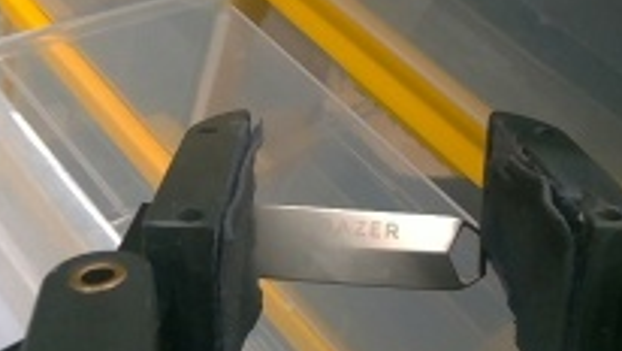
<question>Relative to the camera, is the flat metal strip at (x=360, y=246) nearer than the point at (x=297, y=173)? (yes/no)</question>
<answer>yes</answer>
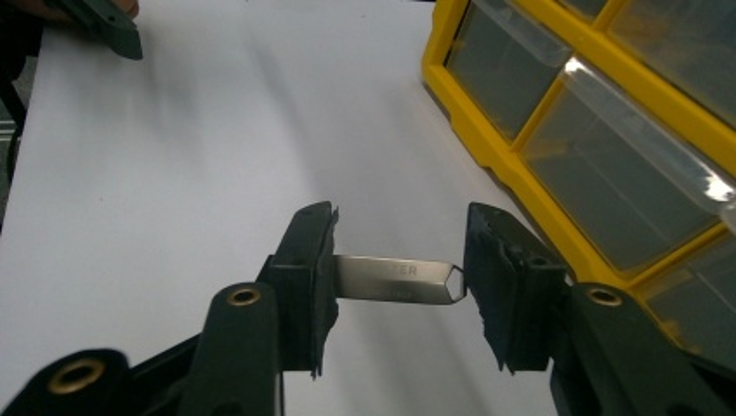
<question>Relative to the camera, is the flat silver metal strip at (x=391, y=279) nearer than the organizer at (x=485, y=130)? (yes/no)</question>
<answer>yes</answer>
